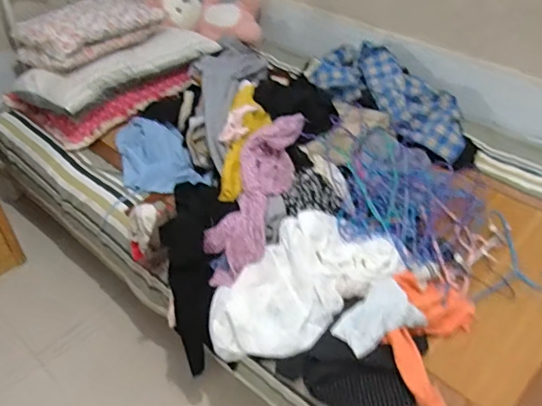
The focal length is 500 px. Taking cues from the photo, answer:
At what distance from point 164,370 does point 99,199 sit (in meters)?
0.594

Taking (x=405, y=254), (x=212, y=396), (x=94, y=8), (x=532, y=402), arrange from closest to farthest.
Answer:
(x=532, y=402) < (x=405, y=254) < (x=212, y=396) < (x=94, y=8)

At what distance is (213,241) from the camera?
1298mm

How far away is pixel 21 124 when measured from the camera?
5.994 feet

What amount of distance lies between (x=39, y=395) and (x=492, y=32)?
2.183 metres

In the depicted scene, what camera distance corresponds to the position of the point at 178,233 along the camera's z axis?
1.384 m

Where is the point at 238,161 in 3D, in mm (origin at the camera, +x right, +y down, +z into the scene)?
(-92, -119, 1429)

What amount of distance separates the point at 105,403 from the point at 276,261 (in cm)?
87.3

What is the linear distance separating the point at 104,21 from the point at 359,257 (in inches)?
46.36

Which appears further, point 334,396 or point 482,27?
point 482,27

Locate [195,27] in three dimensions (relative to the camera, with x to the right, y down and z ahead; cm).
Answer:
(-33.8, -77.9, 221.6)

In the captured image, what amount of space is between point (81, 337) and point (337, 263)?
103.7cm

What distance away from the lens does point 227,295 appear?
4.153ft

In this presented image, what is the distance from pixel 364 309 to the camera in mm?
1148

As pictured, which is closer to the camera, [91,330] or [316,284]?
[316,284]

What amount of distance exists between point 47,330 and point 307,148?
1.150 metres

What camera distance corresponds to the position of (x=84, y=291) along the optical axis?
182.1 cm

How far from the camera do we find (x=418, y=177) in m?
1.575

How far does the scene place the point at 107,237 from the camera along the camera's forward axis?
155.7 centimetres

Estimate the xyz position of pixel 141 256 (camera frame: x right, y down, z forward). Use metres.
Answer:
(-0.370, 0.152, 1.412)

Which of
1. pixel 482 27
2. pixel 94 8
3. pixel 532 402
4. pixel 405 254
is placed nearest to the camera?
pixel 532 402

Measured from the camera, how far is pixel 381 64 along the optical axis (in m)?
1.907

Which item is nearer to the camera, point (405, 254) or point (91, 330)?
point (405, 254)
